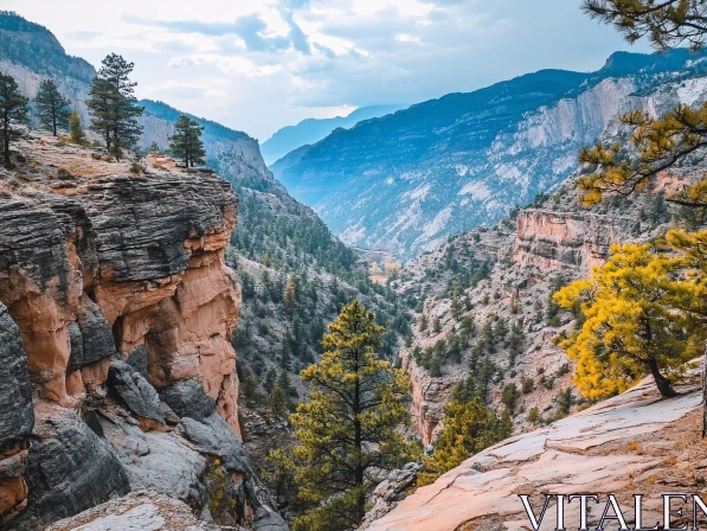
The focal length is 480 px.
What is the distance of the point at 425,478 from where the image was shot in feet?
56.6

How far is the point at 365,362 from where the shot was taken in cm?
1809

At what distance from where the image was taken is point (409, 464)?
21875mm

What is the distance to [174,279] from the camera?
2540 cm

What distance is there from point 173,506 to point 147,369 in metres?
18.1

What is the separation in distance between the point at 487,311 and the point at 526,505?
68070mm

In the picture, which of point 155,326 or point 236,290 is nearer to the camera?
point 155,326

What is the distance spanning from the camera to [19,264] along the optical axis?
15977mm

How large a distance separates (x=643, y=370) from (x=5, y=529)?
1774 centimetres

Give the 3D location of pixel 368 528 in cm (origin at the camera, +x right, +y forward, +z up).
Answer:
(27, 827, -452)

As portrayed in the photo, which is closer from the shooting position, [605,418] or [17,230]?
[605,418]

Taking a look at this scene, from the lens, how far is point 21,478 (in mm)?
13852

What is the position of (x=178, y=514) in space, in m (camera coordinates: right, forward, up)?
(-3.49, 9.63, -4.97)

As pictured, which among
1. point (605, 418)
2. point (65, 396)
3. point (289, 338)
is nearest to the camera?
point (605, 418)

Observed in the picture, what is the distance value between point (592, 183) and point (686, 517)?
4924 mm

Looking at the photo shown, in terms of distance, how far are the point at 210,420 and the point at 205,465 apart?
16.0 feet

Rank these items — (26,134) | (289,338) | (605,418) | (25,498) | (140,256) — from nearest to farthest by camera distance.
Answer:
(605,418), (25,498), (140,256), (26,134), (289,338)

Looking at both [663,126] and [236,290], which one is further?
[236,290]

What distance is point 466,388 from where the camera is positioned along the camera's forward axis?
48.3 meters

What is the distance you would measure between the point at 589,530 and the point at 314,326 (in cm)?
7431

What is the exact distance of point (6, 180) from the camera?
2020 centimetres

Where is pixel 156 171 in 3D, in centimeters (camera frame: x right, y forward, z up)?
(-1161, 2862, 556)

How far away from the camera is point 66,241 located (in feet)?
61.7
